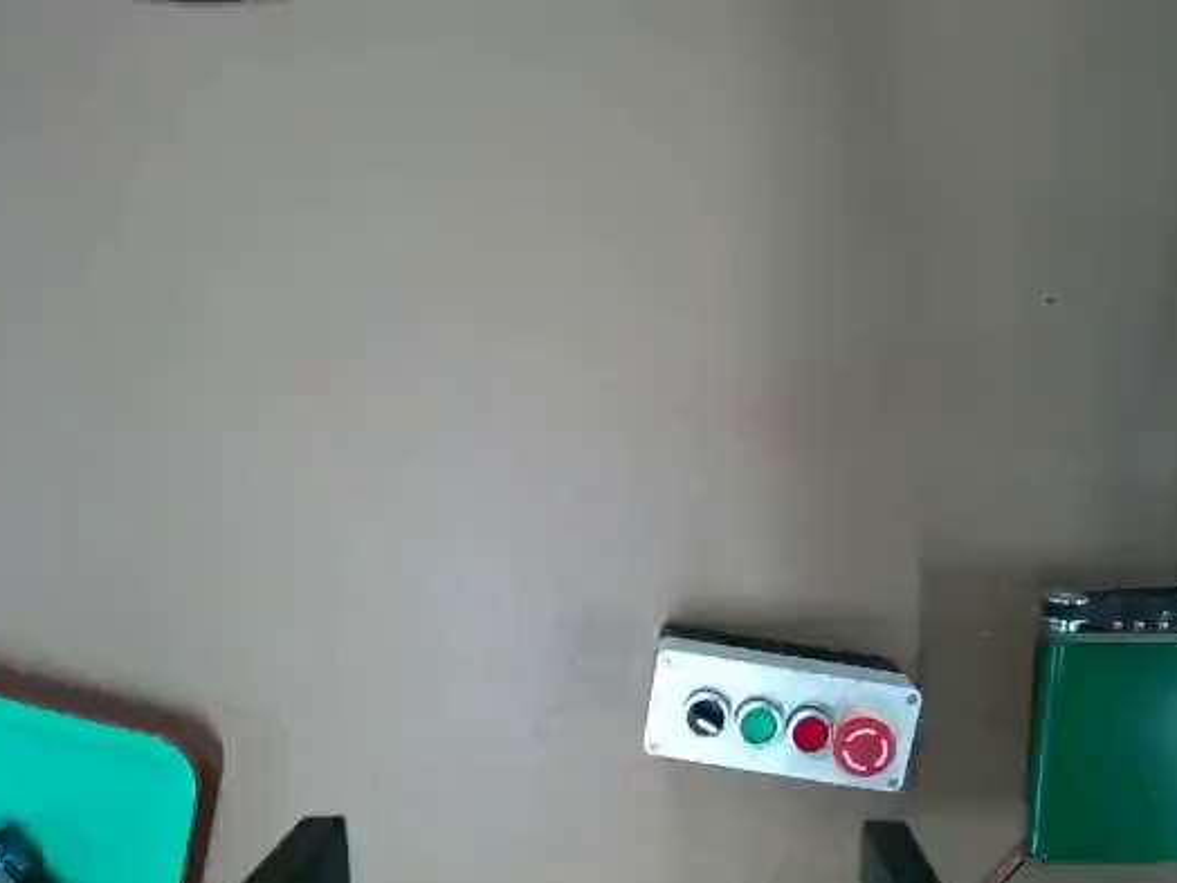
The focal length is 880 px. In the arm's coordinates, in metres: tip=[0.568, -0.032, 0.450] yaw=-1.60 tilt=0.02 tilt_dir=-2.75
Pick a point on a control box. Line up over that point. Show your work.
Control box: at (782, 720)
Spot straight below the gripper: (651, 530)
Gap right in the picture ≈ 0.084 m
Gap up in the picture ≈ -0.113 m
Picture right, in the arm's axes = (cos(yaw), sin(yaw)) = (cos(-1.60), sin(-1.60)) = (-0.029, -1.000)
Picture up, in the arm's axes = (-sin(yaw), cos(yaw)) = (1.000, -0.029)
Move = gap right × picture right + gap up × picture up = 0.084 × (-0.029, -1.000) + (-0.113) × (1.000, -0.029) = (-0.115, -0.081) m
Target = tip + move = (0.568, -0.032) + (-0.115, -0.081) = (0.453, -0.113) m
Distance to move = √((-0.115)² + (-0.081)²) = 0.141 m
Lined up before moving (within 0.02 m)? 0.141 ≥ 0.02, so no
